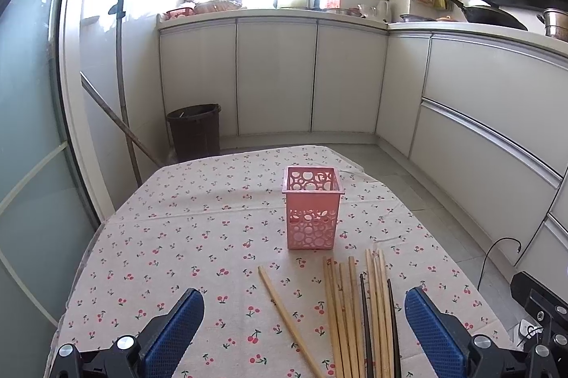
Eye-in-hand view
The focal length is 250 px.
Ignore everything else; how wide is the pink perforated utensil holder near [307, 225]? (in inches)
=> Approx. 2.7 inches
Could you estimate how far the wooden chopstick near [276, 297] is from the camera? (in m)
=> Approx. 0.293 metres
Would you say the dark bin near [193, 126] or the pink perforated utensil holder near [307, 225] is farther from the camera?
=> The dark bin
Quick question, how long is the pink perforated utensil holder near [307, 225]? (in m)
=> Approx. 0.121 metres
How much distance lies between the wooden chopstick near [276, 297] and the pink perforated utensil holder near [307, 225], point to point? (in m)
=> Approx. 0.106 metres
